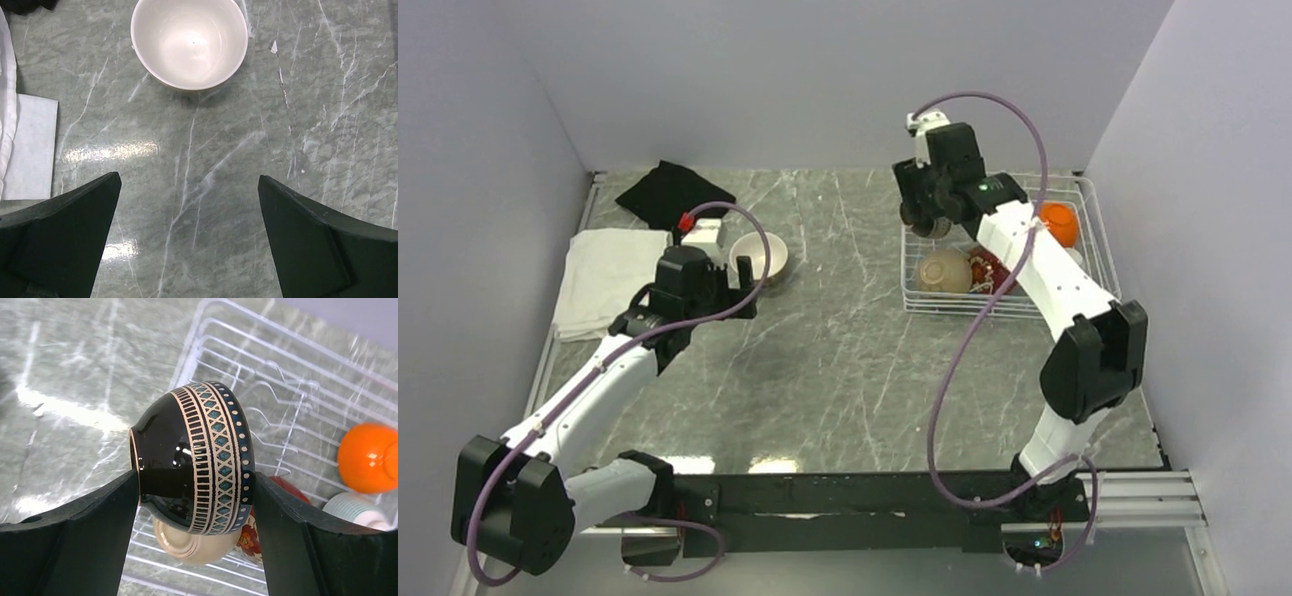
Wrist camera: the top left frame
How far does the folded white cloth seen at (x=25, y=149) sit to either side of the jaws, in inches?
Left by 6.8 inches
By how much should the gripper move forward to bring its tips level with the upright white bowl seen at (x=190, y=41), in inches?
8.0 inches
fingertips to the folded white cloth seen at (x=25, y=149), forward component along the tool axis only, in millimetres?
76 millimetres
